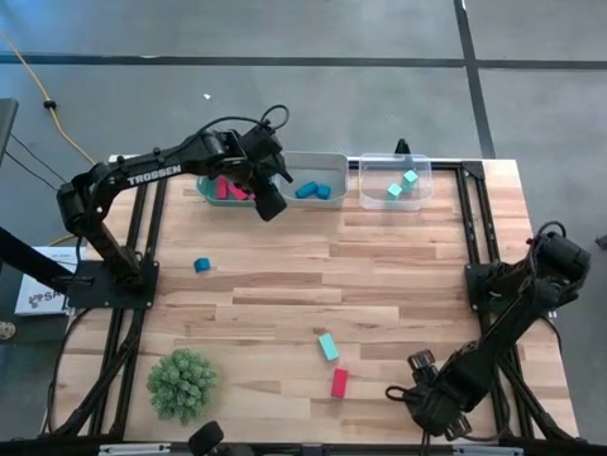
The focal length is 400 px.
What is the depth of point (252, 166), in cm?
83.5
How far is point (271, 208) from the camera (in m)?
0.852
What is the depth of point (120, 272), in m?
0.892
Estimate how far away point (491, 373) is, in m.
0.672
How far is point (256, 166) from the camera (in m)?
0.857
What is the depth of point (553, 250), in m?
0.654
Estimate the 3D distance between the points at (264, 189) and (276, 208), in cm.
6.7
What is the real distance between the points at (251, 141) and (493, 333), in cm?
54.6
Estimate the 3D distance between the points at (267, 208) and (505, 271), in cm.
53.6
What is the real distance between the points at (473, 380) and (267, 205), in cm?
50.7
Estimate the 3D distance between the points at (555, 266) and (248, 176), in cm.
57.9
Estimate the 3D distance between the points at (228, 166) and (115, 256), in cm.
32.5
